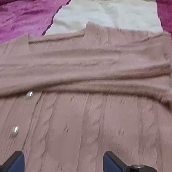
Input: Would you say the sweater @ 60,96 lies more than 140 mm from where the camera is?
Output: yes
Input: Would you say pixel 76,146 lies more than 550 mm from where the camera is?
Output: no
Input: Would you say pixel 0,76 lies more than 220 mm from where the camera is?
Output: yes
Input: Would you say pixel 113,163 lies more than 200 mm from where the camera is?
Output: no
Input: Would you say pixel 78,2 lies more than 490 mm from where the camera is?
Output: yes
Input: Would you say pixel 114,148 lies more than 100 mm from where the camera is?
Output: yes
